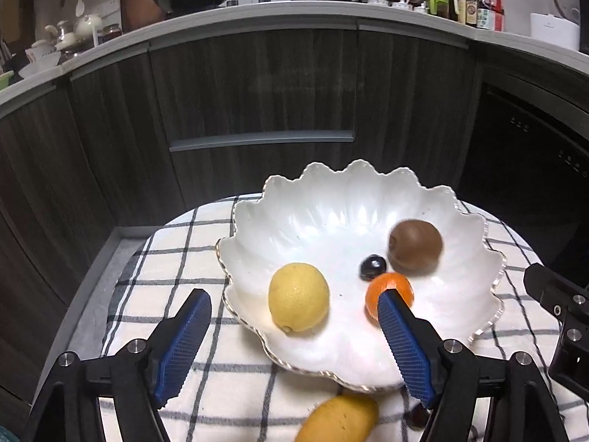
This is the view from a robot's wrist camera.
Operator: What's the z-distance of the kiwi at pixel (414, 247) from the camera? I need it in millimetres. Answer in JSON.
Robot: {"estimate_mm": 258}
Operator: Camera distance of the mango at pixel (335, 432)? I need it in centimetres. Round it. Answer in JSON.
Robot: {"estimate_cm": 14}
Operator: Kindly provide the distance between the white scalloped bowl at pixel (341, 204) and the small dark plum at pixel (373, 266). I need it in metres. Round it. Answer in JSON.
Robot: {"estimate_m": 0.11}
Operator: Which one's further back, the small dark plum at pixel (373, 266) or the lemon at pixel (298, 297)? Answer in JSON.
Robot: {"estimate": "small dark plum"}
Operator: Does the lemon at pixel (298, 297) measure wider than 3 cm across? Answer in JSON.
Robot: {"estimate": true}
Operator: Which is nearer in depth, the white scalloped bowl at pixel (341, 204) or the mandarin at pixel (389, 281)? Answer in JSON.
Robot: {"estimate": "mandarin"}
